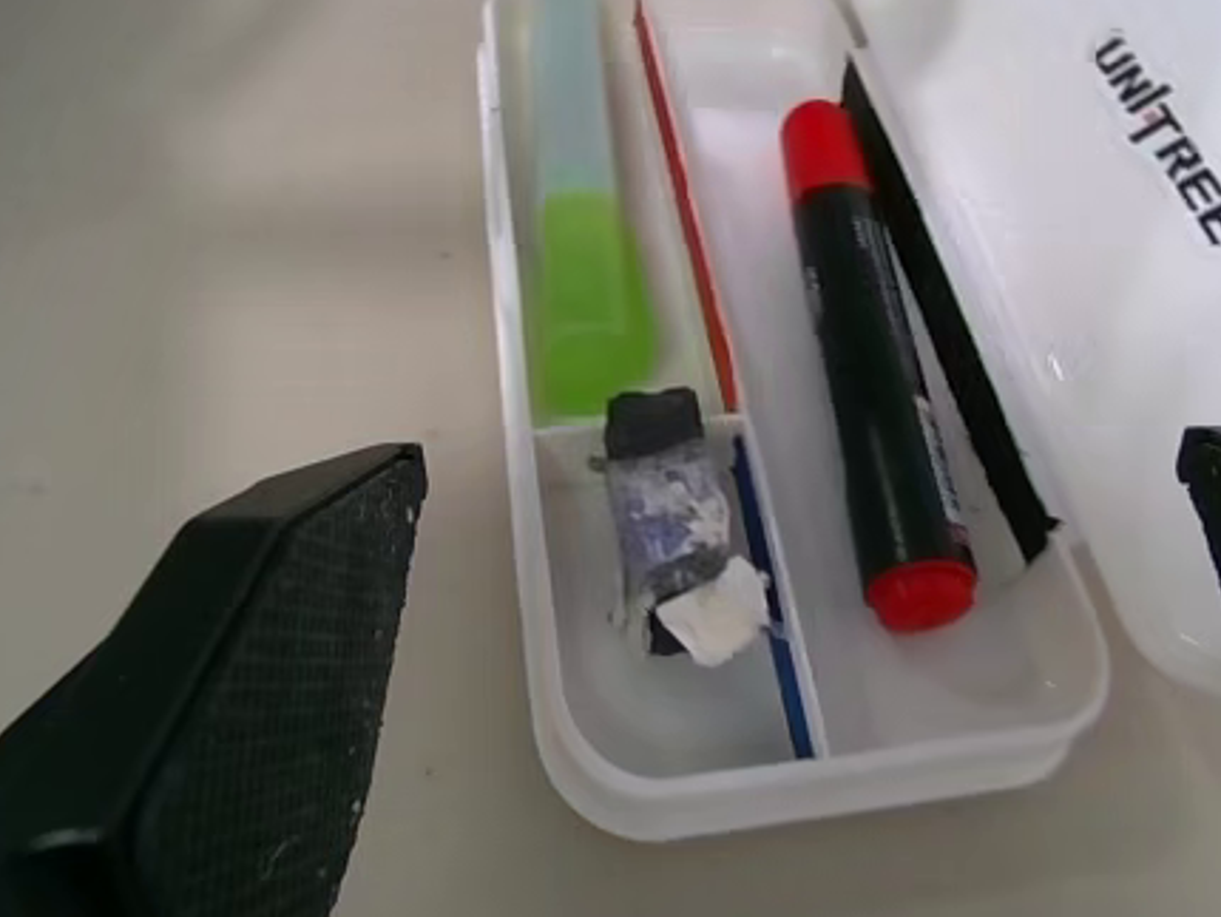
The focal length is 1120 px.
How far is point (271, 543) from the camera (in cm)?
7.2
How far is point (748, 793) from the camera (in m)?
0.148
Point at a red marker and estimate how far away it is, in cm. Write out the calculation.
Position in the image: (864, 367)
Endpoints: (827, 375), (916, 357)
Size in the image = sqrt((916 - 827)^2 + (375 - 357)^2) = 91 px
Actual size ≈ 1.6 cm
Depth = focal length * actual size / size in the image = 1120 * 1.6 / 91 = 19.7 cm
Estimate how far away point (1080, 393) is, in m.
0.186
